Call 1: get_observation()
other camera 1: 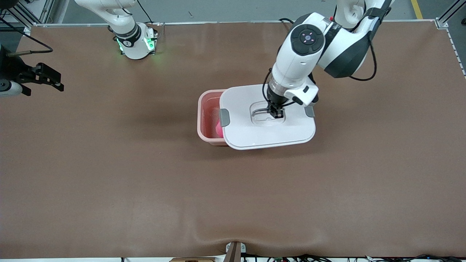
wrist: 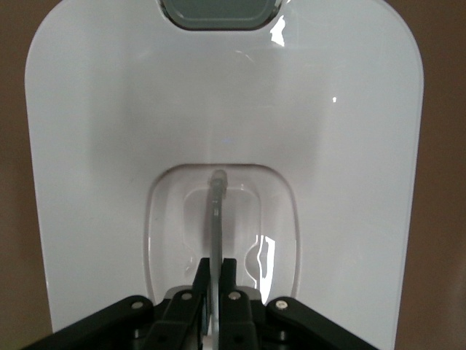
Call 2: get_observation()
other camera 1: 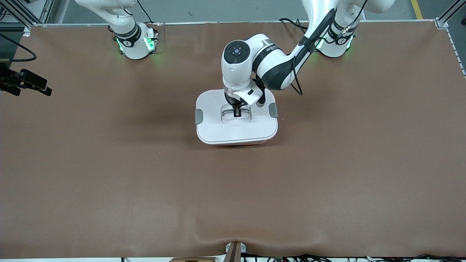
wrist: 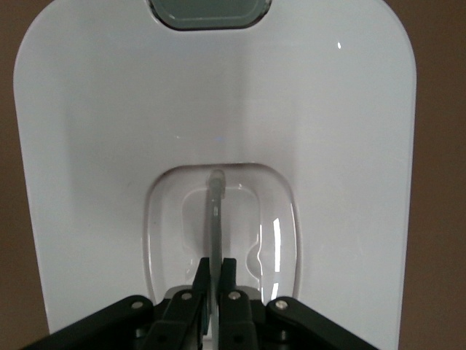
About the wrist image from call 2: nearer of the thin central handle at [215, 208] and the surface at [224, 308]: The surface at [224, 308]
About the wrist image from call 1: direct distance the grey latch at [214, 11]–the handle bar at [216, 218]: 11.5 centimeters
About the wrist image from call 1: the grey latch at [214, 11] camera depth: 15.2 centimeters
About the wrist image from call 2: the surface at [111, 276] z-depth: 18.4 centimeters
